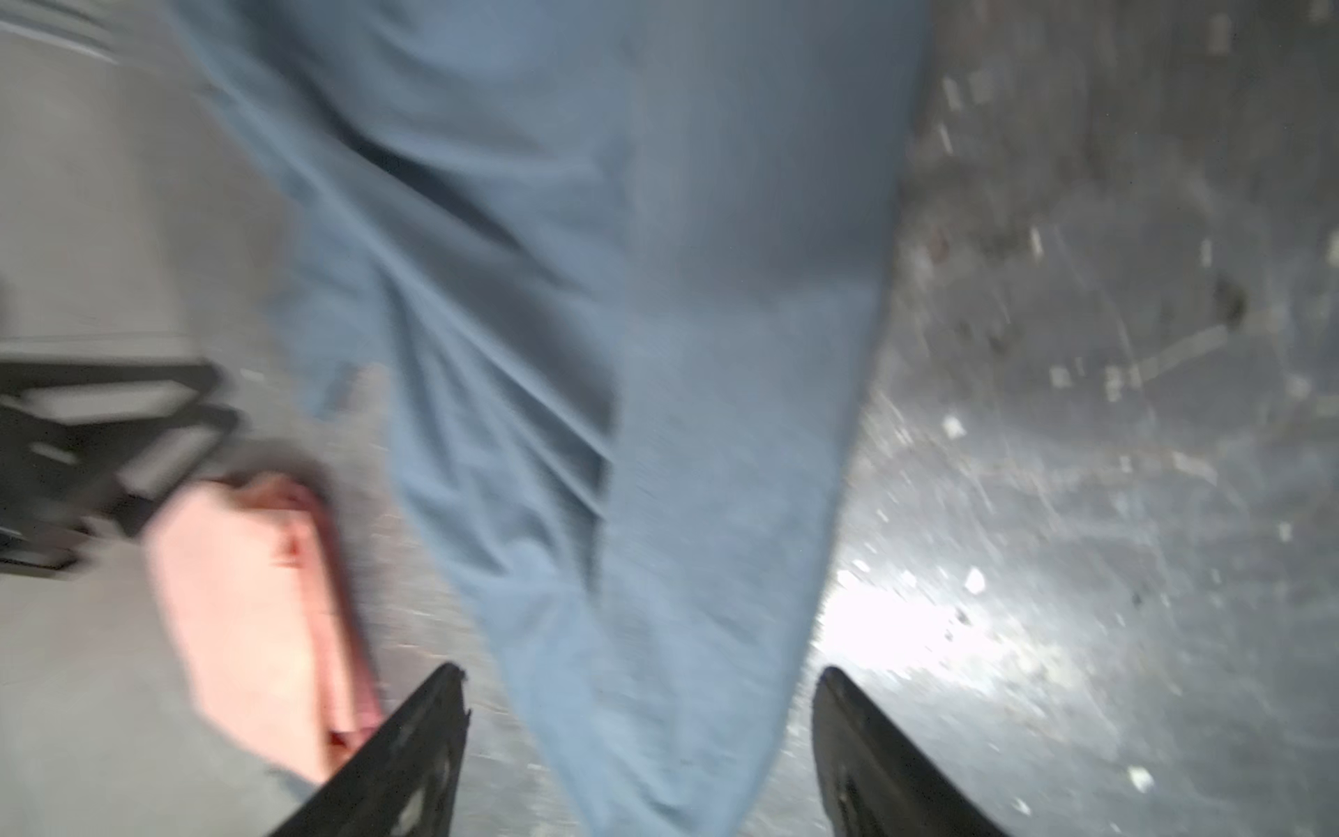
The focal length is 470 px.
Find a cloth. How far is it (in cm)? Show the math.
Location: (244, 568)
Endpoints: (222, 484), (302, 777)
Size in the image = sqrt((302 - 222)^2 + (777 - 484)^2) = 304 px
True size: about 23.2 cm
Depth = focal length * true size / size in the image = 470 * 23.2 / 304 = 35.9 cm
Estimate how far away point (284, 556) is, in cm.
33.8
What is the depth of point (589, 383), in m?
0.200
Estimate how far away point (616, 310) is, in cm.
18.8
